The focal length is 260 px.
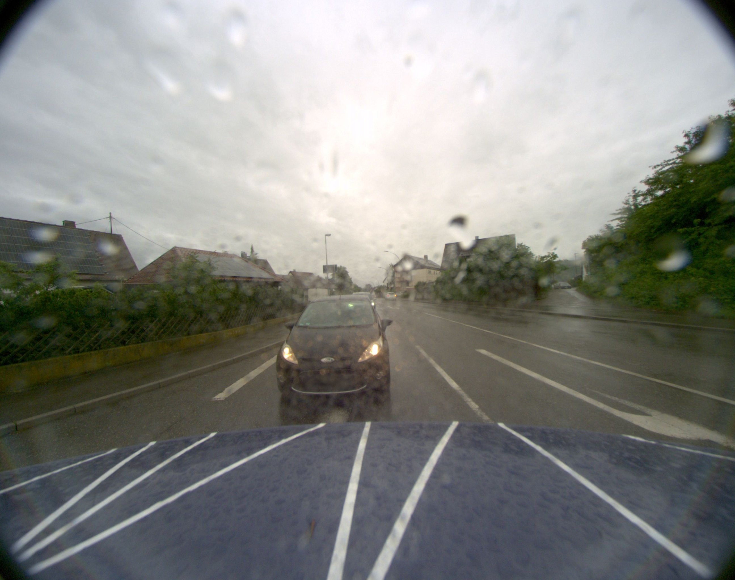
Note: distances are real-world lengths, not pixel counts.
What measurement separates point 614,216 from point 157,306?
26.1 meters

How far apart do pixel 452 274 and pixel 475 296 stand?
177 inches

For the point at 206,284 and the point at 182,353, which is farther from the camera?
the point at 206,284

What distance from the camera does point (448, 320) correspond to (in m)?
13.2

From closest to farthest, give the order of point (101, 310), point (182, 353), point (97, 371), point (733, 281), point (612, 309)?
point (97, 371) < point (101, 310) < point (182, 353) < point (733, 281) < point (612, 309)

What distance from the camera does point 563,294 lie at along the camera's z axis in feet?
79.5

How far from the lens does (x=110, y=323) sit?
19.6 feet

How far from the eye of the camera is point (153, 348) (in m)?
6.41

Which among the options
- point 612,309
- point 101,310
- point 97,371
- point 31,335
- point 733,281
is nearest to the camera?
point 31,335

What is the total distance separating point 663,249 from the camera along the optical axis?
605 inches

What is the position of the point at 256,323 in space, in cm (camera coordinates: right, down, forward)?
(-456, 126, 1045)

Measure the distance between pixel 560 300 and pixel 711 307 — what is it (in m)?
9.65

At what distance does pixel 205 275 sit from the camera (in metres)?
11.8

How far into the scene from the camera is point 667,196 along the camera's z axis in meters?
12.6

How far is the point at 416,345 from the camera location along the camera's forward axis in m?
7.45

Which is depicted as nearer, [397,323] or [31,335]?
[31,335]

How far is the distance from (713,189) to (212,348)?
19207 millimetres

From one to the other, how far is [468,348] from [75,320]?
8986 mm

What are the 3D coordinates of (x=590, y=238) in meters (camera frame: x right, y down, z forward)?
(21.84, -5.40, 25.42)

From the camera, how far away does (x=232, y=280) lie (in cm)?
1682

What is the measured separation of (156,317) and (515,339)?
10.1 m

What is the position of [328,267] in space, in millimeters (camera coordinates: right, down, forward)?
(-4464, -2740, 28315)
